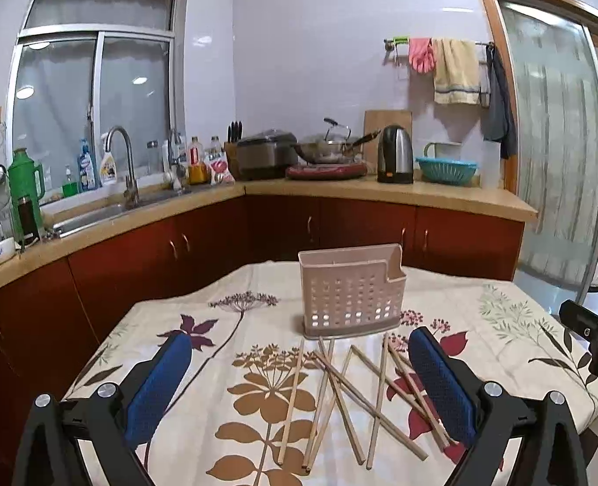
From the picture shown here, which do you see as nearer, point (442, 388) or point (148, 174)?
point (442, 388)

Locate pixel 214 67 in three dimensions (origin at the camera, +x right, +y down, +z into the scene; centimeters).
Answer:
(-56.9, -121.1, 148.3)

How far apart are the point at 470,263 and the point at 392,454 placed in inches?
27.93

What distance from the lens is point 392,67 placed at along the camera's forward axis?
1.125 meters

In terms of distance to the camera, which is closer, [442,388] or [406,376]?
[442,388]

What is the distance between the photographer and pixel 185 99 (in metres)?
1.369

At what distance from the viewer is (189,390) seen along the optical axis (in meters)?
0.337

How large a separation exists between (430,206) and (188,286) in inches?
34.74

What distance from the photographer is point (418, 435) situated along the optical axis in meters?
0.246

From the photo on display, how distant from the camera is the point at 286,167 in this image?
126.5cm

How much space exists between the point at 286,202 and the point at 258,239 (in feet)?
0.804

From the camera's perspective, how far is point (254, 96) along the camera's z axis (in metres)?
1.608

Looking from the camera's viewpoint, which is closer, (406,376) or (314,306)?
(406,376)

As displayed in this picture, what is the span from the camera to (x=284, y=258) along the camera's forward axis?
45.30 inches

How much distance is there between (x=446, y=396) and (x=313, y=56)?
5.603 feet

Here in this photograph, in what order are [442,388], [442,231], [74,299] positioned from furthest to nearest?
1. [442,231]
2. [74,299]
3. [442,388]

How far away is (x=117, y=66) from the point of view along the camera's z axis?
3.523ft

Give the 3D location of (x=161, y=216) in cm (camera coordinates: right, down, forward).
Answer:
(-45.2, -9.1, 80.1)

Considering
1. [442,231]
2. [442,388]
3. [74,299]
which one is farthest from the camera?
[442,231]

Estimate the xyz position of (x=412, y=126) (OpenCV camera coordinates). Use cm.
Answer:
(57.5, -60.0, 118.8)

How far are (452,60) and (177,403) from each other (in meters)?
1.505

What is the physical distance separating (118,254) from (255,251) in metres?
0.648

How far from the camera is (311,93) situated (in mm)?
1410
